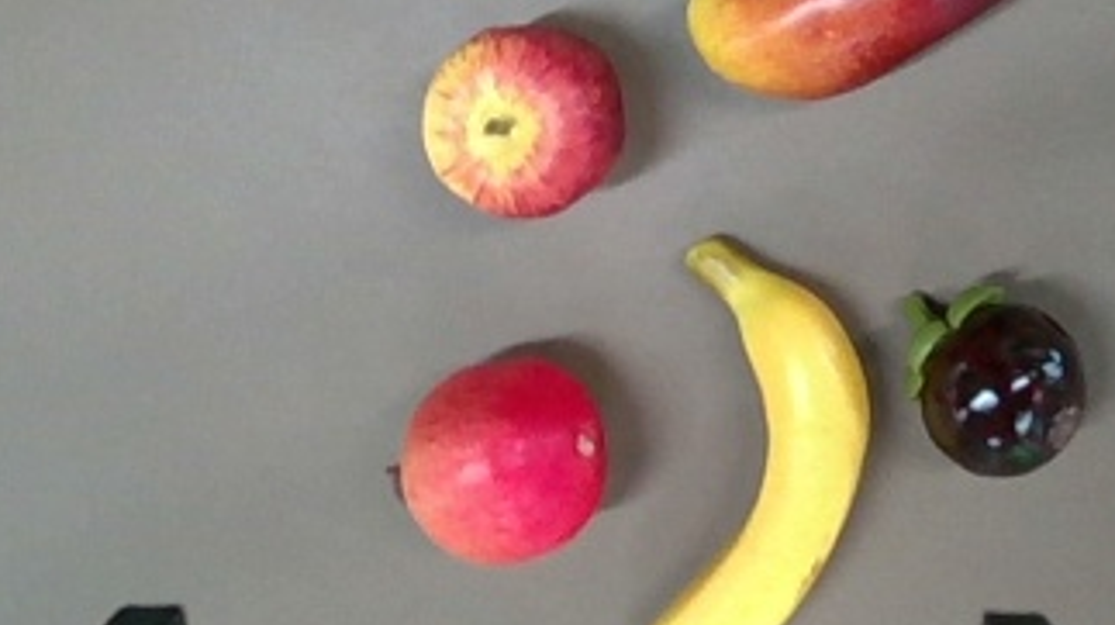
Operator: In this image, is the apple narrower than 3 centimeters?
Robot: no
Operator: Tell me how far into the scene the banana sits, measured from the camera. (Unit: centimetres)
Robot: 49.7 centimeters
Operator: Find the distance between the apple and the camera. (Unit: centimetres)
Robot: 46.3 centimeters
